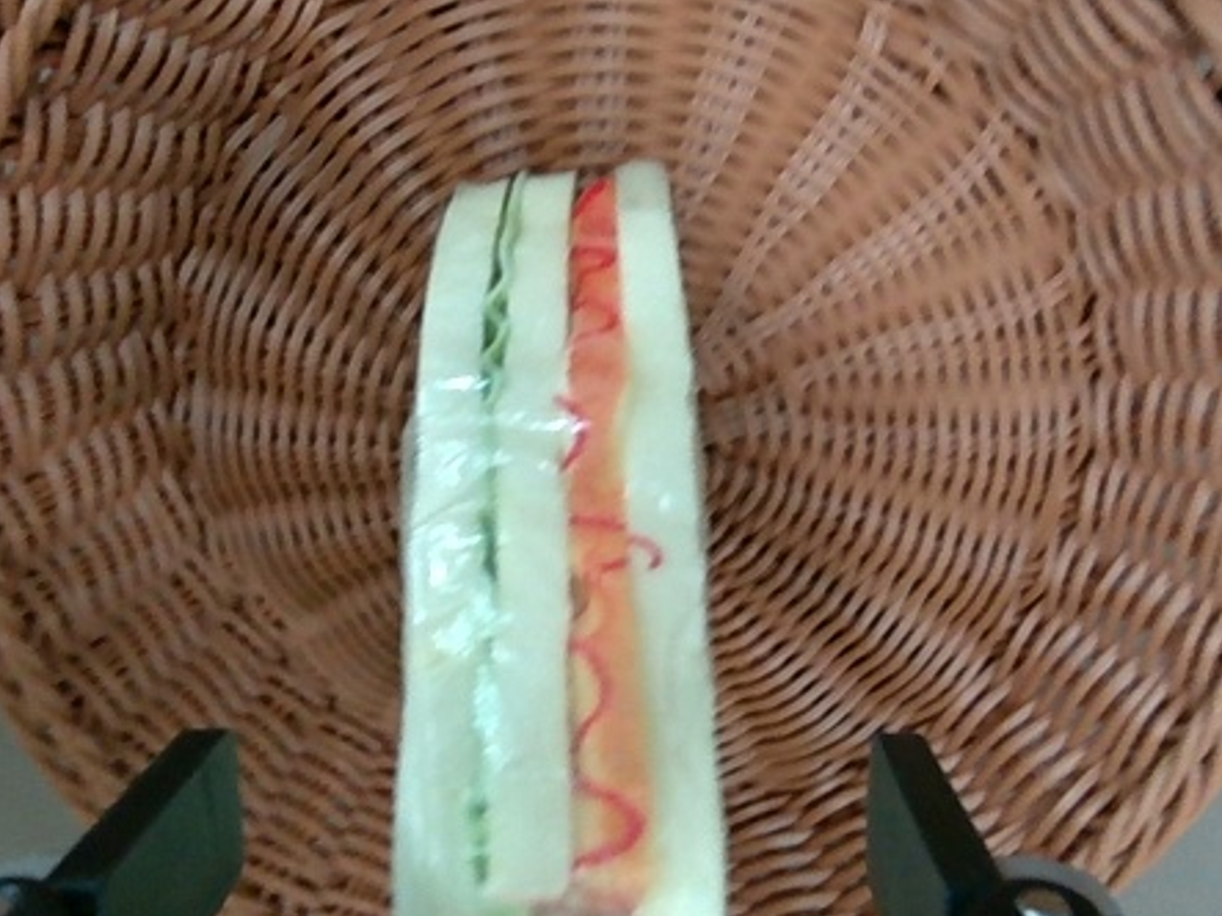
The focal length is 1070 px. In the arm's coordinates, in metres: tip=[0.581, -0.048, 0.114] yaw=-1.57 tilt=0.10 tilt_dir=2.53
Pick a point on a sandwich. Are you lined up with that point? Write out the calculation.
Sandwich: pixel (566, 586)
Where the gripper would land: (562, 748)
Gap right in the picture ≈ -0.001 m
Gap up in the picture ≈ 0.020 m
Picture right, in the arm's axes = (cos(yaw), sin(yaw)) = (cos(-1.57), sin(-1.57)) = (0.001, -1.000)
Picture up, in the arm's axes = (-sin(yaw), cos(yaw)) = (1.000, 0.001)
Move = gap right · picture right + gap up · picture up = -0.001 · (0.001, -1.000) + 0.020 · (1.000, 0.001) = (0.020, 0.001) m
New position = tip + move = (0.581, -0.048) + (0.020, 0.001) = (0.601, -0.047) m
Distance to move = √(0.020² + 0.001²) = 0.02002 m
Lined up (within 0.02 m)? 0.02002 ≥ 0.02, so no
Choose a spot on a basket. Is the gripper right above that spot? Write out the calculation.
Basket: pixel (1049, 282)
Where the gripper would land: (562, 748)
Gap right in the picture ≈ 0.100 m
Gap up in the picture ≈ 0.058 m
Picture right, in the arm's axes = (cos(yaw), sin(yaw)) = (cos(-1.57), sin(-1.57)) = (0.001, -1.000)
Picture up, in the arm's axes = (-sin(yaw), cos(yaw)) = (1.000, 0.001)
Move = gap right · picture right + gap up · picture up = 0.100 · (0.001, -1.000) + 0.058 · (1.000, 0.001) = (0.058, -0.100) m
New position = tip + move = (0.581, -0.048) + (0.058, -0.100) = (0.639, -0.148) m
Distance to move = √(0.058² + (-0.100)²) = 0.116 m
Lined up (within 0.02 m)? 0.116 ≥ 0.02, so no
